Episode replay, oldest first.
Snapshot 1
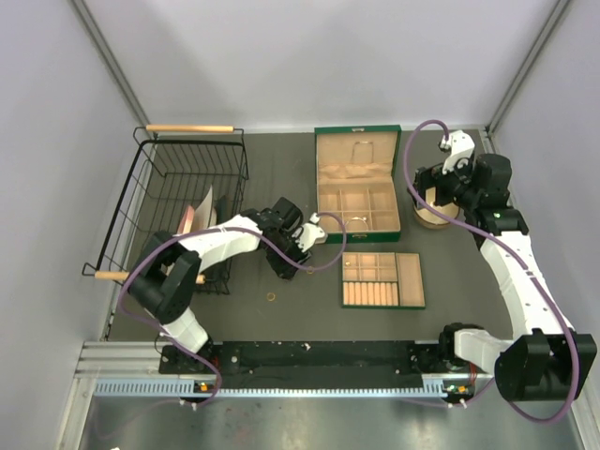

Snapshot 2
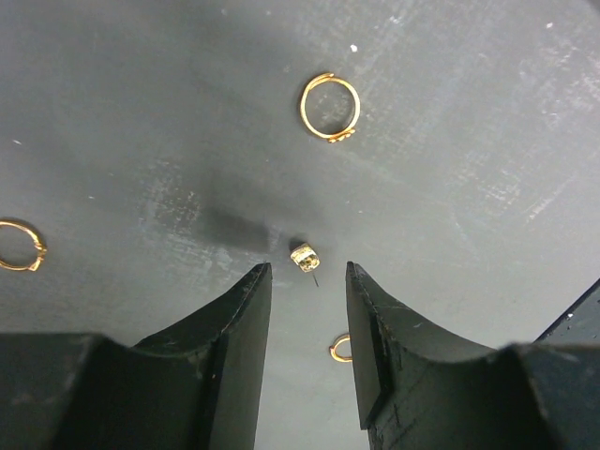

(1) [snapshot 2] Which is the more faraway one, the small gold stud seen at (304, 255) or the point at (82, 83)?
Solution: The small gold stud seen at (304, 255).
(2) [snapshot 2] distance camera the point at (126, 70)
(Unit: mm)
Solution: ~116 millimetres.
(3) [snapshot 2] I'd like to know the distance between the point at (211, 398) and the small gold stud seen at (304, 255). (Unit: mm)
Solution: ~102 millimetres.
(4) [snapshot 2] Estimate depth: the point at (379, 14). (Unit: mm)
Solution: ~121 millimetres.
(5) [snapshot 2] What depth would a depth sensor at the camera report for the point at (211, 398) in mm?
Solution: ~63 millimetres.
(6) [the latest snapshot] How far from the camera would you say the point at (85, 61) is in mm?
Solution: ~113 millimetres.
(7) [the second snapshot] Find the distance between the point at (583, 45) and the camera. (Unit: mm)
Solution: ~137 millimetres.
